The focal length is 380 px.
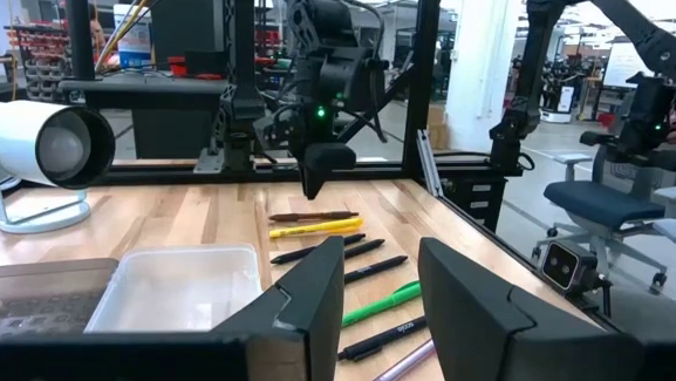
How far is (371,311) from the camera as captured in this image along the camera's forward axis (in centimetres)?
39.9

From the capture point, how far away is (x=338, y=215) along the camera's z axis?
61.9 centimetres

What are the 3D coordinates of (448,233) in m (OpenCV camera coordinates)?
(0.169, 0.067, 0.579)

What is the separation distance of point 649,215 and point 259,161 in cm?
217.7

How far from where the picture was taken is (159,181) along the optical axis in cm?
70.1

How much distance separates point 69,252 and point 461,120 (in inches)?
143.26

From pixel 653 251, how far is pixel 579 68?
2.982 m

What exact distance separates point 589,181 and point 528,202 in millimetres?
640

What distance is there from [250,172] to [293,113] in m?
0.290

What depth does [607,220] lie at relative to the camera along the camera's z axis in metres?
1.939

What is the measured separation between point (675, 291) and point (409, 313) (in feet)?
8.014

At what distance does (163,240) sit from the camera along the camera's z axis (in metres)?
0.512

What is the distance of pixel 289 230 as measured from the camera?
0.552 metres

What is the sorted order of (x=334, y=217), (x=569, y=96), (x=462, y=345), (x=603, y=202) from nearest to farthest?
(x=462, y=345) → (x=334, y=217) → (x=603, y=202) → (x=569, y=96)

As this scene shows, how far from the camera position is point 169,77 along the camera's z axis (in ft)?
3.556

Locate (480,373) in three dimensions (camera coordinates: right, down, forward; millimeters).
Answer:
(26, 33, 68)

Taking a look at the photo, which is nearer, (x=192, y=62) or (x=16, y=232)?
(x=16, y=232)

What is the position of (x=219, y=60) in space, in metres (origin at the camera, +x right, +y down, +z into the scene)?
(-0.354, -0.389, 1.136)

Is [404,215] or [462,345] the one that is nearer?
[462,345]

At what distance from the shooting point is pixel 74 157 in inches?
19.59

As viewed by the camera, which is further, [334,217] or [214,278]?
[334,217]

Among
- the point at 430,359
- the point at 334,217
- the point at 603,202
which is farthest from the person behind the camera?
the point at 603,202

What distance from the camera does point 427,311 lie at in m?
0.097
